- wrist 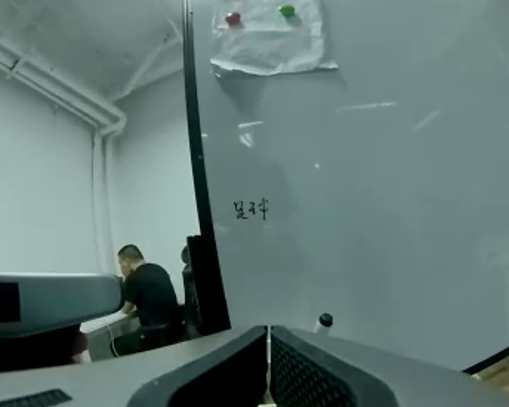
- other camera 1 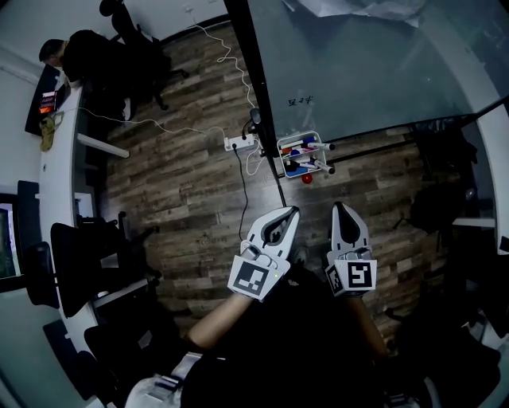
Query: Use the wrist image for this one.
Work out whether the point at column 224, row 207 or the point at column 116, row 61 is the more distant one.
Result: point at column 116, row 61
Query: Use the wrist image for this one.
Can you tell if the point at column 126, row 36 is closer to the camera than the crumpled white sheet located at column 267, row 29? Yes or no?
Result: No.
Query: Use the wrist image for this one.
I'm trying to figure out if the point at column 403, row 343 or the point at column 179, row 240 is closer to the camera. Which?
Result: point at column 403, row 343
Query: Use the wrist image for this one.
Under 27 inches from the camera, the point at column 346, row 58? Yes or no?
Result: Yes.
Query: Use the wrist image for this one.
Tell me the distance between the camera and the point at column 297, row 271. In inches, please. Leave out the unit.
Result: 11.5
